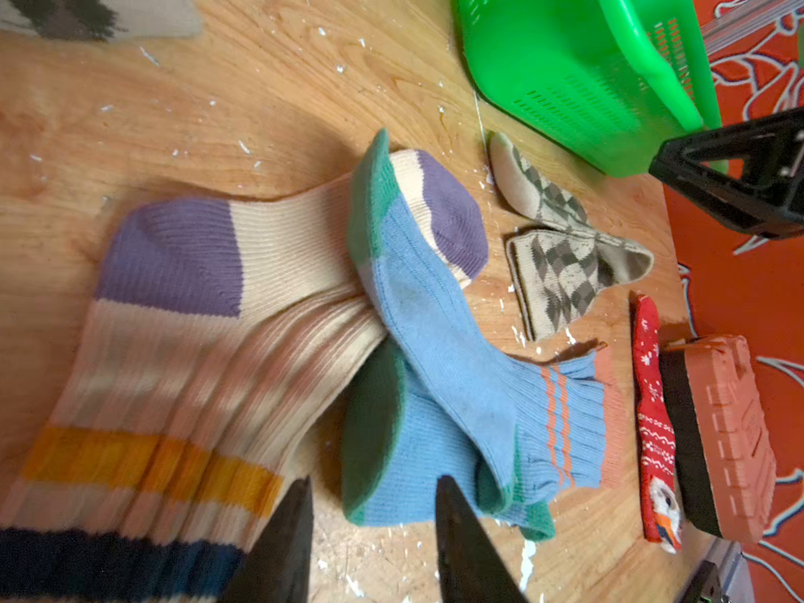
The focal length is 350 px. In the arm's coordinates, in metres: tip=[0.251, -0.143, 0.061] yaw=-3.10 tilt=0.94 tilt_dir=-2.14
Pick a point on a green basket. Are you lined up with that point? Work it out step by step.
Green basket: at (598, 69)
Spot straight below the gripper: (295, 468)
Offset right in the picture: about 0.159 m
Offset up in the picture: about 0.211 m
Picture right, in the arm's axes = (cos(yaw), sin(yaw)) = (cos(-3.10), sin(-3.10)) = (-0.999, -0.042)
Picture up, in the arm's axes = (-sin(yaw), cos(yaw)) = (0.042, -0.999)
Move = offset right * picture right + offset up * picture up = 0.159 * (-0.999, -0.042) + 0.211 * (0.042, -0.999) = (-0.150, -0.217) m
Target = tip + move = (0.251, -0.143) + (-0.150, -0.217) = (0.101, -0.360) m
Distance to move = sqrt((-0.150)^2 + (-0.217)^2) = 0.264 m
Lined up (within 0.02 m)? 0.264 >= 0.02, so no
